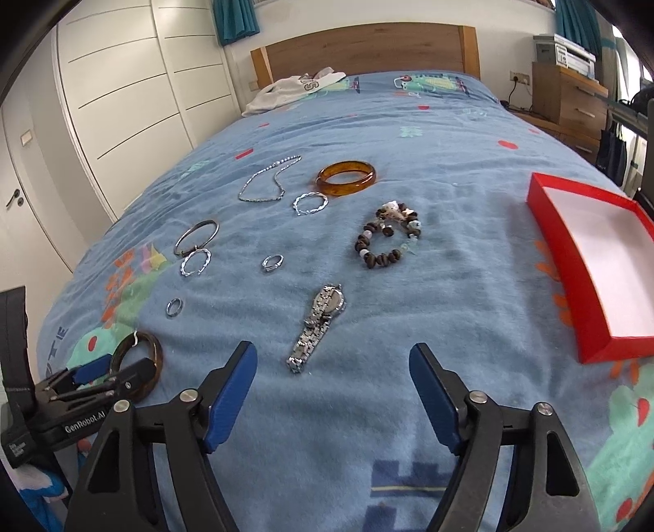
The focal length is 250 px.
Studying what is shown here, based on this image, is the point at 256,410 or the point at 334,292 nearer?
the point at 256,410

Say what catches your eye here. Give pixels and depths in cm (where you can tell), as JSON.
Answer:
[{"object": "chain necklace", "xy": [268, 179]}, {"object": "red box", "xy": [592, 262]}, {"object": "small ring", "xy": [272, 262]}, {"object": "amber bangle", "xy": [346, 176]}, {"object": "silver watch", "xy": [321, 325], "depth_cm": 17.0}, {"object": "beaded bracelet", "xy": [387, 239]}]

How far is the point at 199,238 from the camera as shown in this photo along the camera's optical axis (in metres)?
0.284

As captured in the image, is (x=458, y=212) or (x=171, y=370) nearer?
(x=171, y=370)

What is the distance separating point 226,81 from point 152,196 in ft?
5.373

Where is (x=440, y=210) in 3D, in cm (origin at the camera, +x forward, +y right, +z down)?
(22.1, 10.3, -6.6)

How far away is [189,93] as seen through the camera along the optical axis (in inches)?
42.49

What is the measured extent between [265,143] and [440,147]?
1.248ft

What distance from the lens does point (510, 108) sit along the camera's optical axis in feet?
3.439

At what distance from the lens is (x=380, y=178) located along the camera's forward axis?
284 millimetres

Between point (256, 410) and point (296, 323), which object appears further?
point (296, 323)

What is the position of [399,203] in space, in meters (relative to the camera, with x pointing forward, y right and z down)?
(0.238, 0.067, -0.076)

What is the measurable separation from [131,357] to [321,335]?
198mm

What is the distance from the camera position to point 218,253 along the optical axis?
0.826 ft

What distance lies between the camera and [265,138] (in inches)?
21.76

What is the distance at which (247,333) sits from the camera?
177mm

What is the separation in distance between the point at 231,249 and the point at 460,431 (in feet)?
0.831

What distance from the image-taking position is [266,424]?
0.418ft
